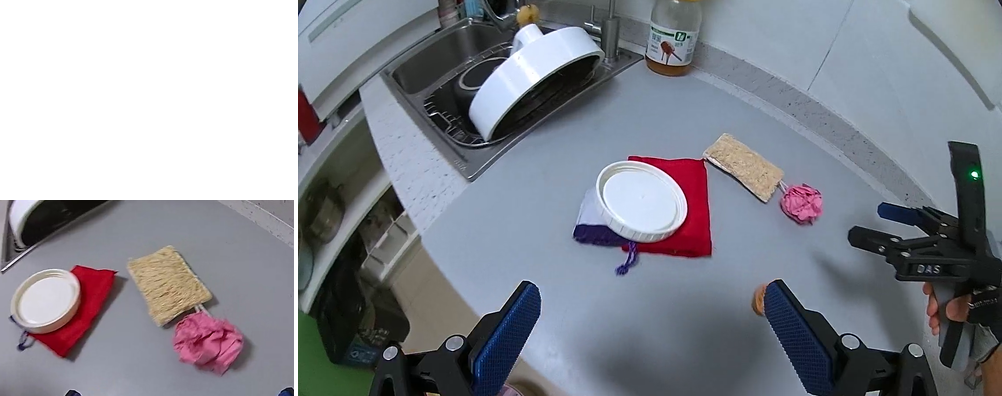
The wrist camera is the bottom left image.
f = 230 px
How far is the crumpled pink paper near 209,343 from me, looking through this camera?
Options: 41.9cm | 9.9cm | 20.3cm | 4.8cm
20.3cm
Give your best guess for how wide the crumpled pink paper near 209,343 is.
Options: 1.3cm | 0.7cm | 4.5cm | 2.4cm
4.5cm
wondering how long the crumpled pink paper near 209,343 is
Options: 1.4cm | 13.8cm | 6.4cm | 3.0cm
6.4cm
